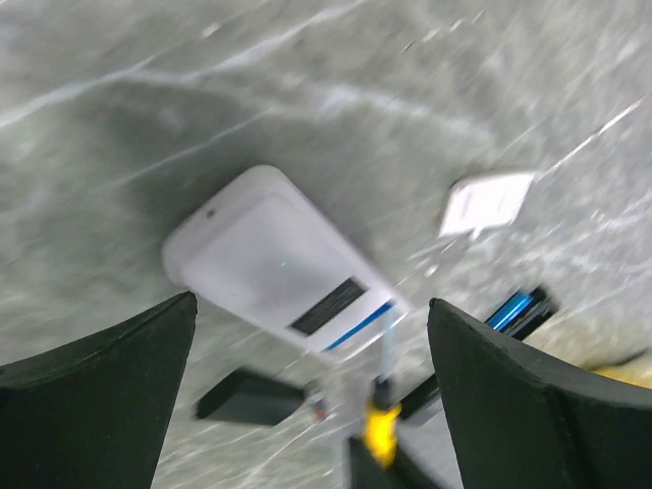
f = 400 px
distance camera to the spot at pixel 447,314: 0.121 m
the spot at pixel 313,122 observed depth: 0.143 m
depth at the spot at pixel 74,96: 0.111 m
